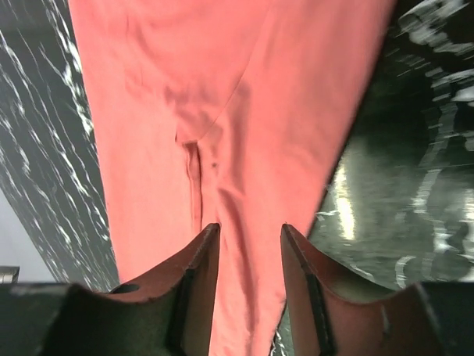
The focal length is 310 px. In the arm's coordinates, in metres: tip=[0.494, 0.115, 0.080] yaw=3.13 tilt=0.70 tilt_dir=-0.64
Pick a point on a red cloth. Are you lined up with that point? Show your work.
Red cloth: at (224, 99)
Where the gripper would land if lowered vertically: (305, 182)
Offset right in the picture ≈ -0.059 m
Offset up in the picture ≈ 0.046 m
Picture right, in the arm's axes = (cos(yaw), sin(yaw)) = (cos(3.13), sin(3.13)) = (-1.000, 0.012)
Picture up, in the arm's axes = (-sin(yaw), cos(yaw)) = (-0.012, -1.000)
Move = offset right × picture right + offset up × picture up = -0.059 × (-1.000, 0.012) + 0.046 × (-0.012, -1.000) = (0.058, -0.047) m
Target = tip + move = (0.494, 0.115) + (0.058, -0.047) = (0.552, 0.068) m
Length of the move = √(0.058² + (-0.047)²) = 0.075 m
Lined up (within 0.02 m)? 0.075 ≥ 0.02, so no
